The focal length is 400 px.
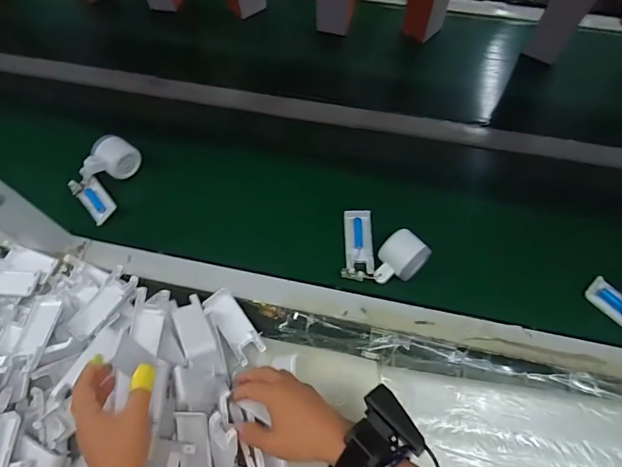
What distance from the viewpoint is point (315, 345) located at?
55.4 centimetres

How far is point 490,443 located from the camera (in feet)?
1.62

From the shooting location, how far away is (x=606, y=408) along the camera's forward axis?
506 mm

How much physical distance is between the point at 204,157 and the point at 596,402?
0.80m

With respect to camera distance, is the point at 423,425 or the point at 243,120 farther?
the point at 243,120

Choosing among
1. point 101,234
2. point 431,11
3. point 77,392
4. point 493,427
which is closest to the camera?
point 77,392

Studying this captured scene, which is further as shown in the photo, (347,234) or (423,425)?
(347,234)

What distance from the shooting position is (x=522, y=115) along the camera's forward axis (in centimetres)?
83.5

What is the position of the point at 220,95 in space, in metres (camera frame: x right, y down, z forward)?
(-0.184, -0.282, 0.827)

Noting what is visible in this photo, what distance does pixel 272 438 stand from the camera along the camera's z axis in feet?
1.30

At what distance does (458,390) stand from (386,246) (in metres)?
0.21

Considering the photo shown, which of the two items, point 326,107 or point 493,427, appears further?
point 326,107

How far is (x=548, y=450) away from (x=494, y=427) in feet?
0.21

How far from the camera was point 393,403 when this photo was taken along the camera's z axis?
41.4cm

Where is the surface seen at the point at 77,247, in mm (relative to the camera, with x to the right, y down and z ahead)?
(-356, 21, 619)

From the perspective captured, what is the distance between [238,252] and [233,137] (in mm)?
254

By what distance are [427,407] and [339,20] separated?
71.9cm

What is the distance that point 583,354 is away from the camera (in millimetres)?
542

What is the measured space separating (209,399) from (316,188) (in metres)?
0.52

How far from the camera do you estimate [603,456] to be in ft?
1.58

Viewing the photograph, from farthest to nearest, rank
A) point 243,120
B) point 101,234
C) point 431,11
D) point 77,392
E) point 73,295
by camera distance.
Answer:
point 243,120 → point 431,11 → point 101,234 → point 73,295 → point 77,392

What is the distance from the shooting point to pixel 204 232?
0.86 metres

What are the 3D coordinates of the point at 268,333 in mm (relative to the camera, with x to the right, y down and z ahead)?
(-58, 137, 556)
